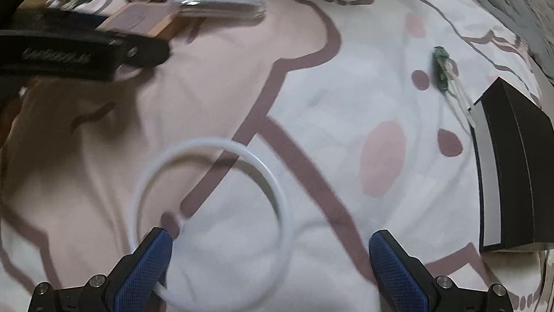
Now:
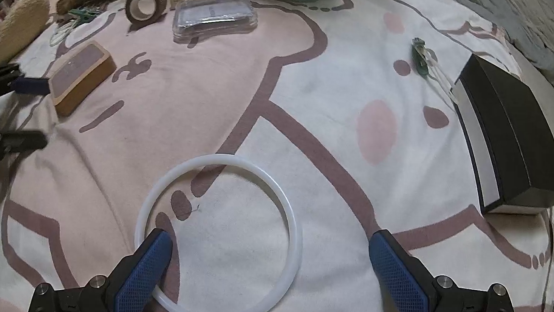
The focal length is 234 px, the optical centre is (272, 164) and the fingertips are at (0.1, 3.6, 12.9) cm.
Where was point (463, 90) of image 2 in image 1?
[482, 114]
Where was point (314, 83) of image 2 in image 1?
[321, 94]
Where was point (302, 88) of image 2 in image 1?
[306, 101]
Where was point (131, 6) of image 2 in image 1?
out of view
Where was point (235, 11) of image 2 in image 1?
out of view
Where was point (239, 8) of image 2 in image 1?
out of view
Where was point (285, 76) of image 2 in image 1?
[288, 85]
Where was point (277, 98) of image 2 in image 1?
[276, 112]
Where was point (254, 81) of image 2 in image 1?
[253, 90]
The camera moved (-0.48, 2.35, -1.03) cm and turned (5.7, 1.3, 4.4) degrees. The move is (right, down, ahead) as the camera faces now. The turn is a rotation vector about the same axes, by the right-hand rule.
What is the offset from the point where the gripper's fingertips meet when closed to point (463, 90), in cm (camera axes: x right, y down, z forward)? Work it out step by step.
Match in image 1: (482, 114)
Lens distortion: too large to triangulate
Depth: about 13.5 cm
Right of the camera: about 15.5 cm
Down from the camera: about -6.0 cm
Offset = (right, down, depth) - fingertips = (15.5, -6.0, 13.5) - (0.1, 3.6, 12.9) = (15.4, -9.6, 0.6) cm
Between the fingers? no
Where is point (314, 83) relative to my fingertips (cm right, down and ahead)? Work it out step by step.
Match in image 1: (321, 94)
Lens distortion: small
Without the rotation = (321, 94) rotated by (-5.7, -1.3, -4.4) degrees = (310, 116)
Disparity in y = 116 - 83 = 33 px
Pixels from centre = 116 - 164 = -48 px
Depth = (focal length * move down - pixels from centre * move ahead) / disparity = (234 * 2.35 - (-48) * (-1.03)) / 33 = (549.9 - 49.44) / 33 = 500.46 / 33 = 15.2 cm
Right of the camera: about 2.9 cm
Down from the camera: about -5.6 cm
Offset = (right, down, depth) - fingertips = (2.9, -5.6, 15.2) - (0.1, 3.6, 12.9) = (2.8, -9.2, 2.3) cm
Between the fingers? no
